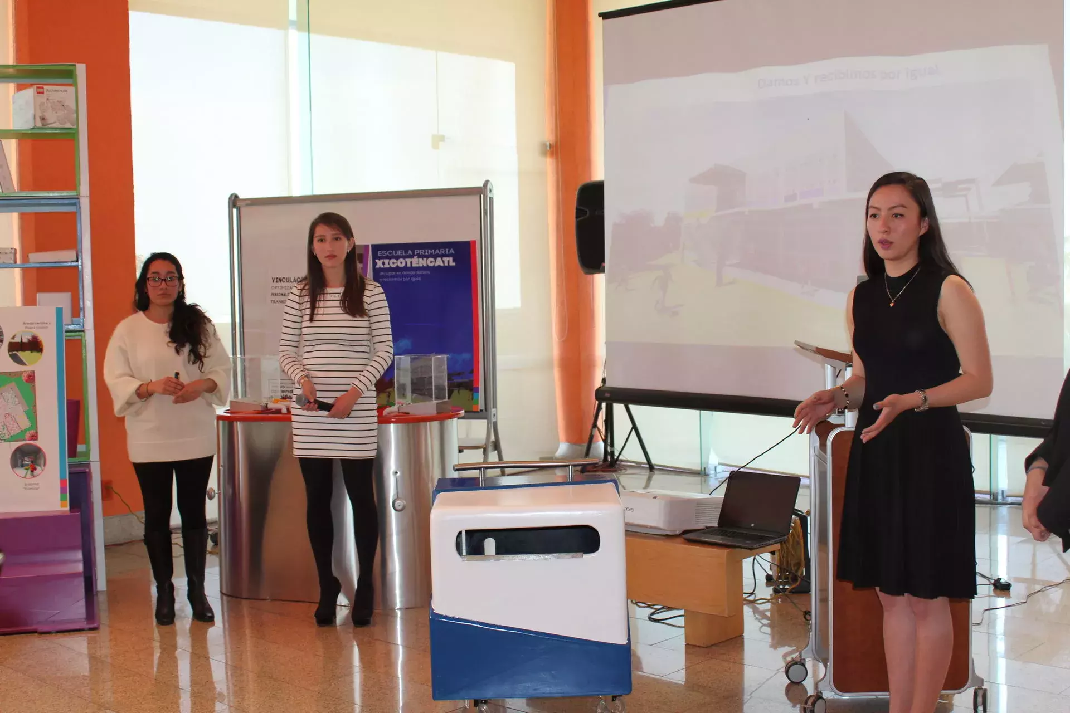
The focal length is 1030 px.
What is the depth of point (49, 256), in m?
4.426
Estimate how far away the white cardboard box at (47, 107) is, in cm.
444.5
